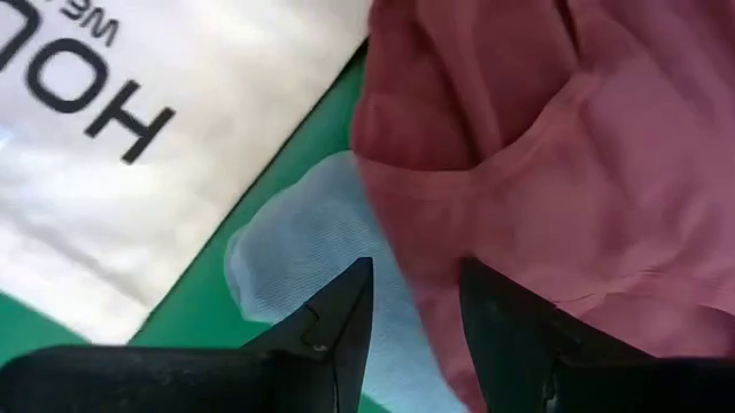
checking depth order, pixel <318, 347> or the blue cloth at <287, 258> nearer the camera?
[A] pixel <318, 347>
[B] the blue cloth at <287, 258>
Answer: [A]
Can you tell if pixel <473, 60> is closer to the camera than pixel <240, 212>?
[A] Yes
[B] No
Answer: [A]
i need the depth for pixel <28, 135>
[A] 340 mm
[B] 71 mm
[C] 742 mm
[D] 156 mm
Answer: [D]
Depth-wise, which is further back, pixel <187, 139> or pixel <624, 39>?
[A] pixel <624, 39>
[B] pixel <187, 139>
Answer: [B]
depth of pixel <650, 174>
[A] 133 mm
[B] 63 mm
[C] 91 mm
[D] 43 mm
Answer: [A]
